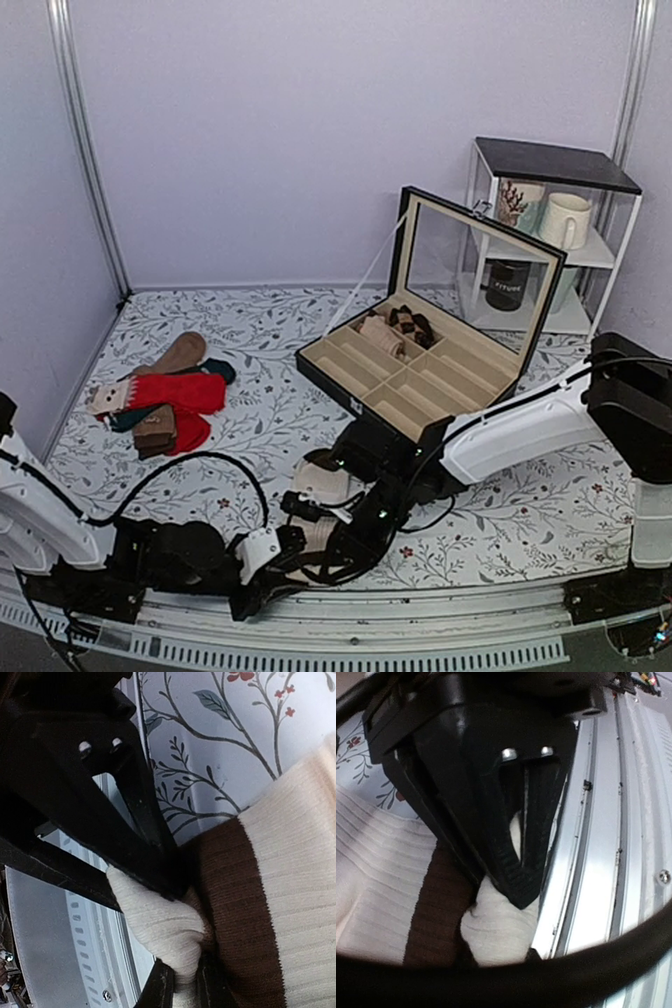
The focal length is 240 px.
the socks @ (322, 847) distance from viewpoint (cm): 6
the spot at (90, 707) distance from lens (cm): 8
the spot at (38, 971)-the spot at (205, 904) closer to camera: spot at (205, 904)
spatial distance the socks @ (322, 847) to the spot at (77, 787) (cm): 7
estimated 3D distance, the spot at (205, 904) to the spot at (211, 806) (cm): 4
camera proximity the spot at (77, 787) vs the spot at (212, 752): spot at (77, 787)
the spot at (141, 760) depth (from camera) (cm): 10
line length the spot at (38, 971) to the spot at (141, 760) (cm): 38
